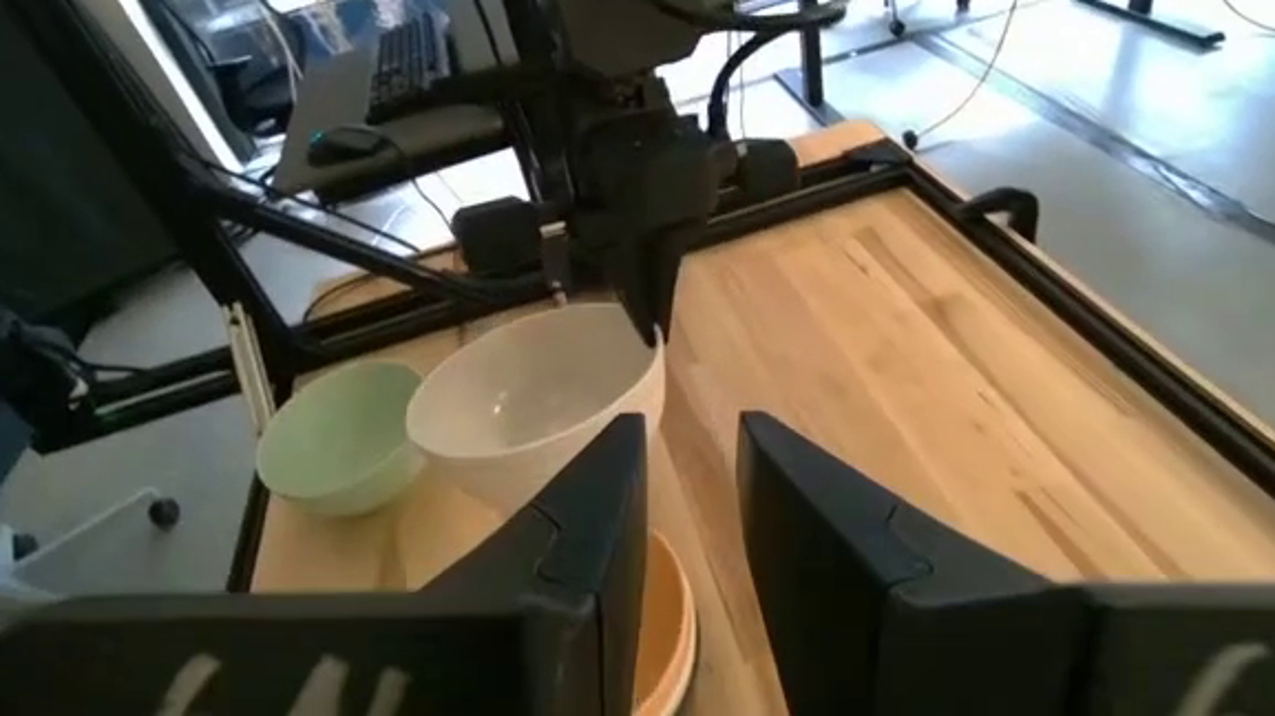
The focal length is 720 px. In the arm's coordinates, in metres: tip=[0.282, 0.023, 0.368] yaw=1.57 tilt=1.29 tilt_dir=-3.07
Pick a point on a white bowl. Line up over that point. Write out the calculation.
White bowl: at (518, 398)
Spot straight below the gripper: below the image
Error right in the image ~ -0.133 m
Error up in the image ~ 0.261 m
Image right, in the arm's axes = (cos(yaw), sin(yaw)) = (cos(1.57), sin(1.57)) = (0.001, 1.000)
Image up, in the arm's axes = (-sin(yaw), cos(yaw)) = (-1.000, 0.001)
Move = error right * image right + error up * image up = -0.133 * (0.001, 1.000) + 0.261 * (-1.000, 0.001) = (-0.261, -0.133) m
New position = tip + move = (0.282, 0.023) + (-0.261, -0.133) = (0.021, -0.110) m
Length of the move = sqrt((-0.261)**2 + (-0.133)**2) = 0.293 m
Lined up before moving (within 0.02 m)? 0.293 >= 0.02, so no
